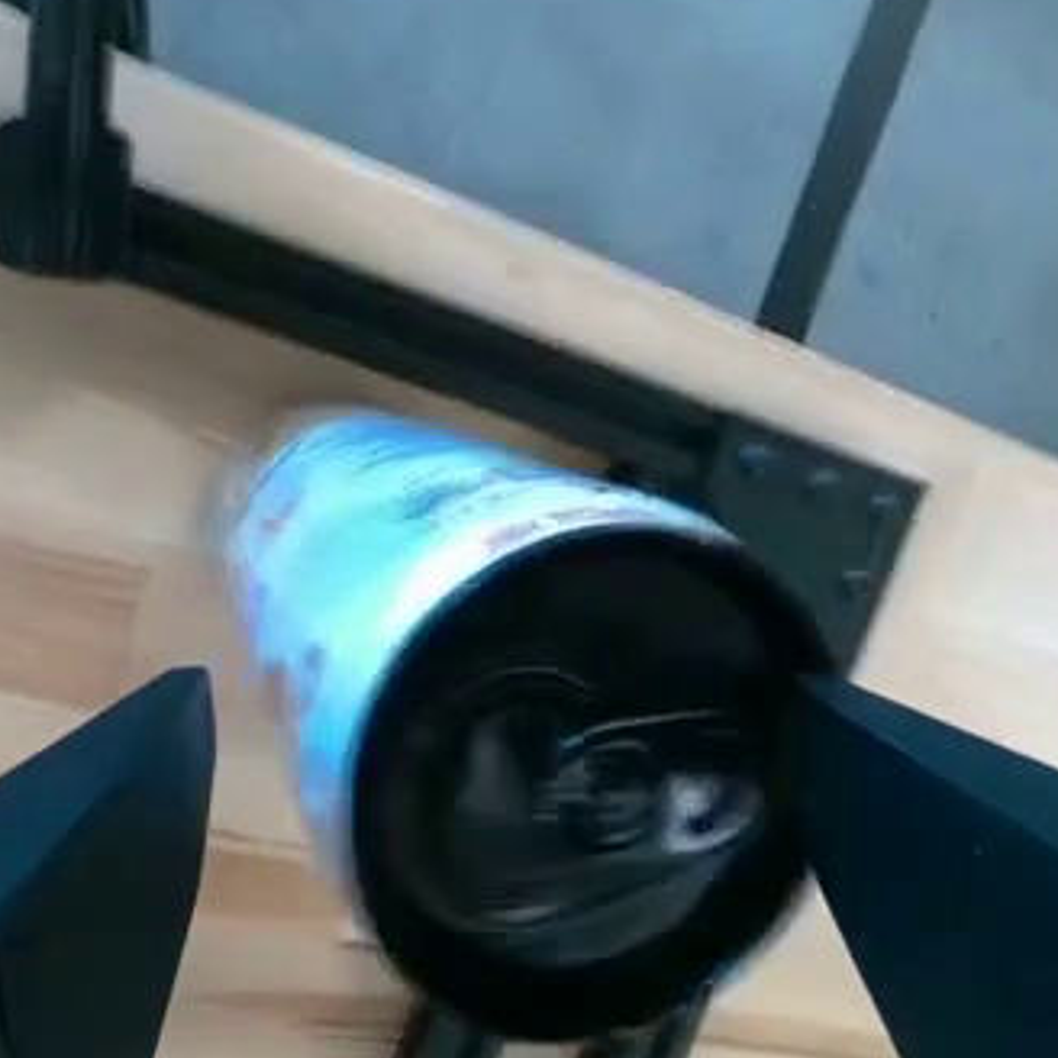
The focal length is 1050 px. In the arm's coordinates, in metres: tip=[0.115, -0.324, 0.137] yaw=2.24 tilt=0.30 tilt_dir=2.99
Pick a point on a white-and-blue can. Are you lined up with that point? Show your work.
White-and-blue can: pixel (537, 711)
Going straight down, the gripper lands at: (521, 710)
Offset right in the picture: about 0.001 m
Offset up in the picture: about 0.000 m
Picture right, in the arm's axes = (cos(yaw), sin(yaw)) = (cos(2.24), sin(2.24)) = (-0.620, 0.784)
Picture up, in the arm's axes = (-sin(yaw), cos(yaw)) = (-0.784, -0.620)
Move = offset right * picture right + offset up * picture up = 0.001 * (-0.620, 0.784) + 0.000 * (-0.784, -0.620) = (-0.001, 0.001) m
Target = tip + move = (0.115, -0.324) + (-0.001, 0.001) = (0.114, -0.323) m
Length of the move = sqrt((-0.001)^2 + 0.001^2) = 0.001 m
Lined up (within 0.02 m)? 0.001 < 0.02, so yes
